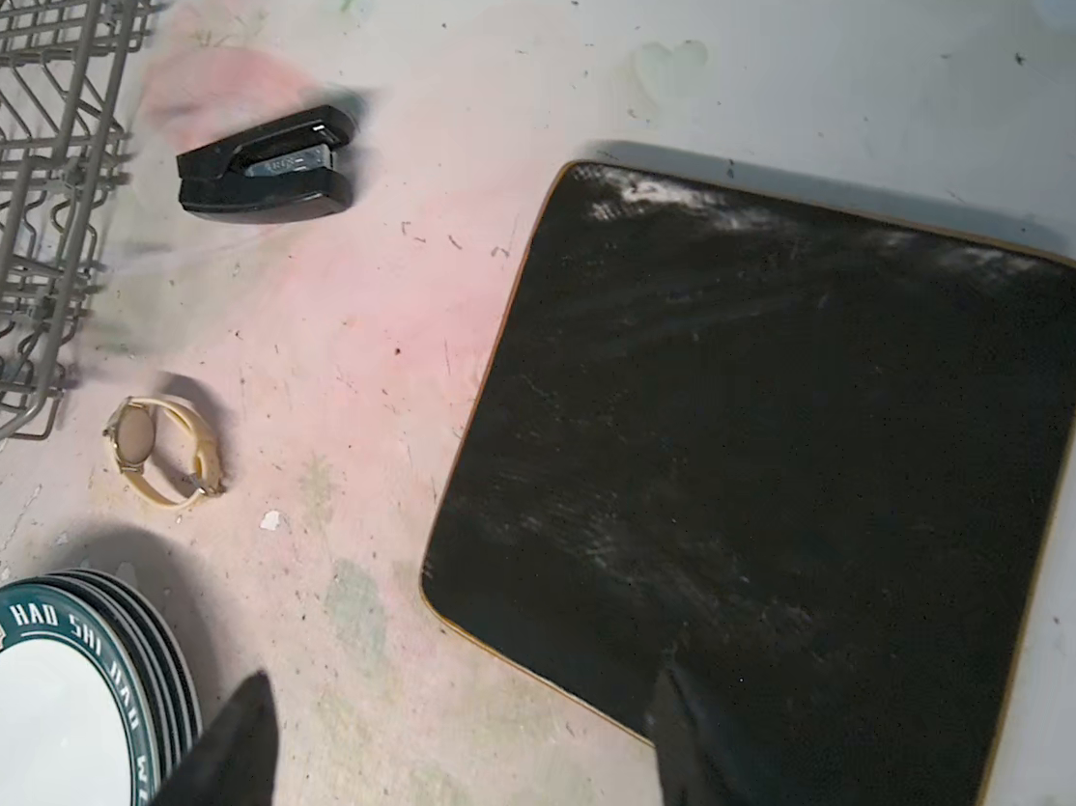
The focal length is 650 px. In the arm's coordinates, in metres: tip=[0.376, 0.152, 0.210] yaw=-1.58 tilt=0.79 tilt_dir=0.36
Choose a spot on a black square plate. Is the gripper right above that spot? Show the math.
Black square plate: pixel (770, 479)
Going straight down, the gripper lands at: (611, 580)
Offset right in the picture ≈ 0.063 m
Offset up in the picture ≈ 0.037 m
Picture right, in the arm's axes = (cos(yaw), sin(yaw)) = (cos(-1.58), sin(-1.58)) = (-0.009, -1.000)
Picture up, in the arm's axes = (-sin(yaw), cos(yaw)) = (1.000, -0.009)
Move = offset right × picture right + offset up × picture up = 0.063 × (-0.009, -1.000) + 0.037 × (1.000, -0.009) = (0.036, -0.063) m
Target = tip + move = (0.376, 0.152) + (0.036, -0.063) = (0.412, 0.089) m
Distance to move = √(0.036² + (-0.063)²) = 0.073 m
Lined up (within 0.02 m)? 0.073 ≥ 0.02, so no
